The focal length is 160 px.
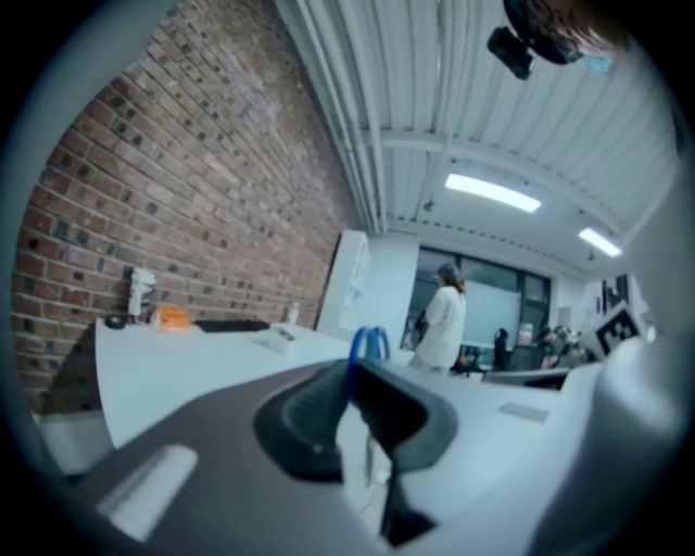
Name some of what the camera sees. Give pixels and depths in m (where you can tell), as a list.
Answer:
- container (275, 338): 0.660 m
- scissors (369, 342)

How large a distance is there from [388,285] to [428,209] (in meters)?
1.44

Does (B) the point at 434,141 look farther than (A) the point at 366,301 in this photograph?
No

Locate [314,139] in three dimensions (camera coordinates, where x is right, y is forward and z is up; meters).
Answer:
(-0.276, 1.071, 1.121)

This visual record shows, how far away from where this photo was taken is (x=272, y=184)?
0.85m

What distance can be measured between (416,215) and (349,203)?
1.50 metres

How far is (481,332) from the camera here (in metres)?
2.82

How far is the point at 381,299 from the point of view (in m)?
2.82

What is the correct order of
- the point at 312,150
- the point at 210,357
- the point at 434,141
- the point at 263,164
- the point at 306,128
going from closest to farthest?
the point at 210,357
the point at 263,164
the point at 306,128
the point at 312,150
the point at 434,141

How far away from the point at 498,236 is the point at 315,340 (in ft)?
12.54

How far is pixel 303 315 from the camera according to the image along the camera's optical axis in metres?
1.58

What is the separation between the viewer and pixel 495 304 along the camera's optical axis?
9.474 feet

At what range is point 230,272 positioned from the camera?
0.74m

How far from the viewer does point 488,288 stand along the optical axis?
9.796 ft

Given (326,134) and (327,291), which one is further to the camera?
(327,291)

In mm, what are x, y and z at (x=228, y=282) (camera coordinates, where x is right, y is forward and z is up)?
(-621, 736, -23)

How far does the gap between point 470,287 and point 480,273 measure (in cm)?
44.4

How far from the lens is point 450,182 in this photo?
147.5cm
